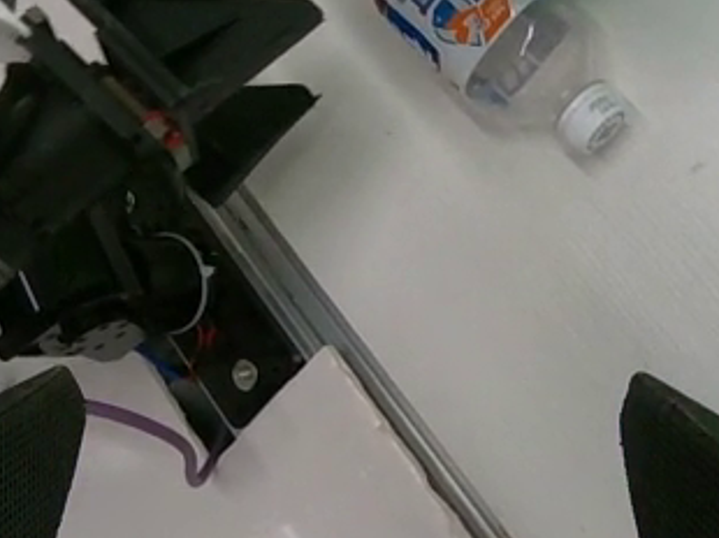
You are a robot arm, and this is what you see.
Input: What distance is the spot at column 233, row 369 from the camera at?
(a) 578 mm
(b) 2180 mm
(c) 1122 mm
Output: (a) 578 mm
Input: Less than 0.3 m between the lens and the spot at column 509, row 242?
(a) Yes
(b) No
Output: (b) No
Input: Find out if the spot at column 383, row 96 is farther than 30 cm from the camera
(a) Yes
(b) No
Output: (a) Yes
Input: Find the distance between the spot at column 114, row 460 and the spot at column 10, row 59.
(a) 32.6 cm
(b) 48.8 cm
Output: (a) 32.6 cm
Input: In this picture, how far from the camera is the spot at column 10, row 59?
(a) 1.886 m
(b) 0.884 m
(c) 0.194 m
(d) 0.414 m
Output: (d) 0.414 m
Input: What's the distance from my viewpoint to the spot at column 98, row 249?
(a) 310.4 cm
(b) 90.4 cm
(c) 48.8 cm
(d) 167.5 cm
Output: (c) 48.8 cm
